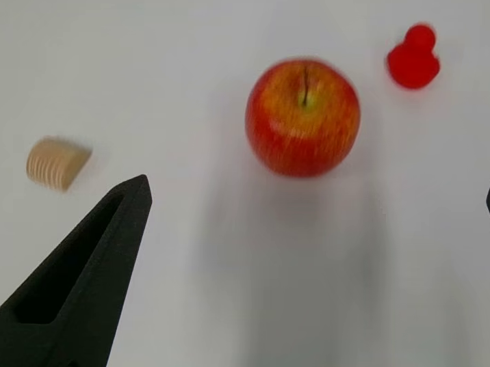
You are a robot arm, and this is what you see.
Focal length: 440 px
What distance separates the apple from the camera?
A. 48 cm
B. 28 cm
B. 28 cm
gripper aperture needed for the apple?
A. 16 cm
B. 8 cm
B. 8 cm
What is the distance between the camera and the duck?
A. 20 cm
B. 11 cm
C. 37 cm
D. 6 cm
C. 37 cm
